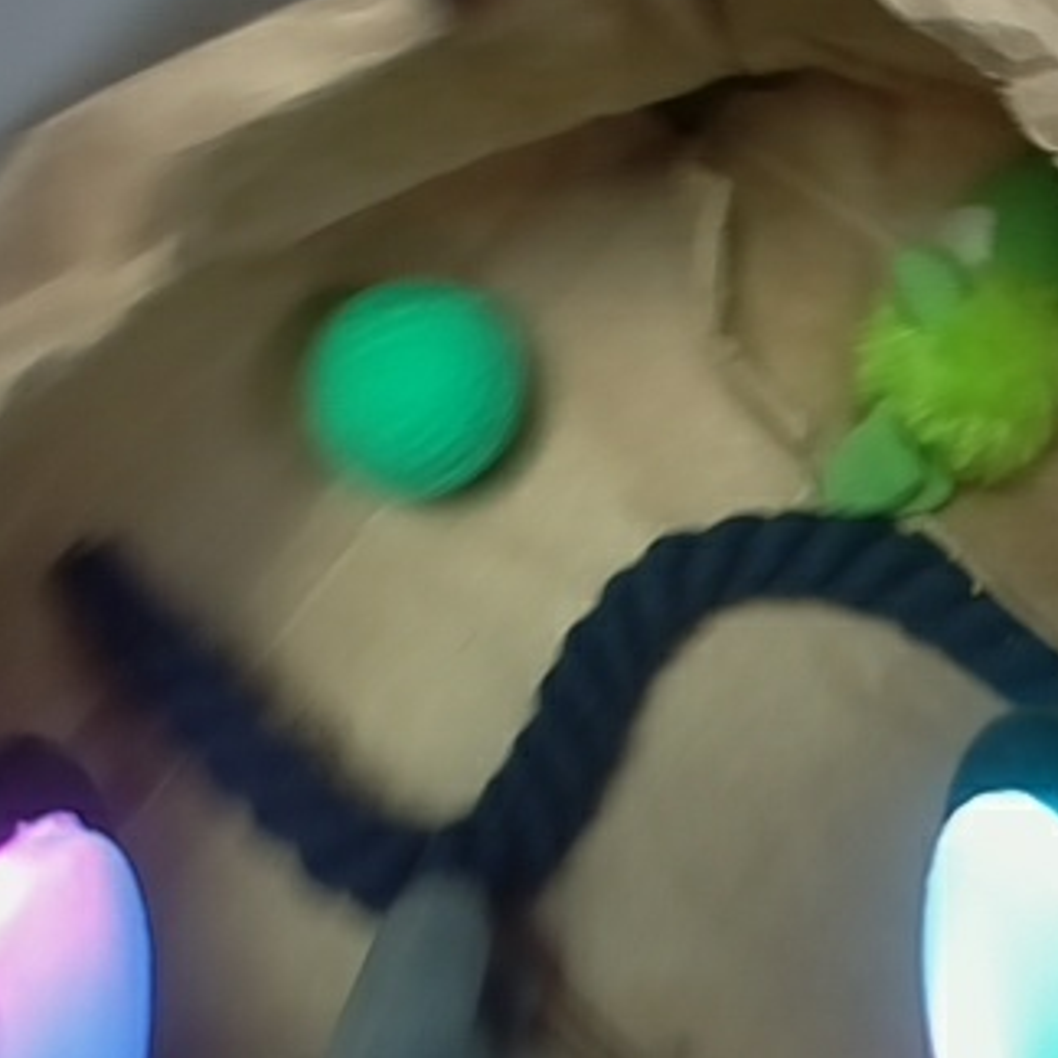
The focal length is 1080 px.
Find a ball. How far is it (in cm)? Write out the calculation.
Pixel: (416, 386)
Edges: (417, 282), (417, 501)
Span in the image = 501 − 282 = 219 px
Actual span ≈ 4.0 cm
Depth = focal length × actual span / span in the image = 1080 × 4.0 / 219 = 19.7 cm
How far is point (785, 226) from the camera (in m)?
0.214
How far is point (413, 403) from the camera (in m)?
0.191
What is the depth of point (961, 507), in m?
0.198
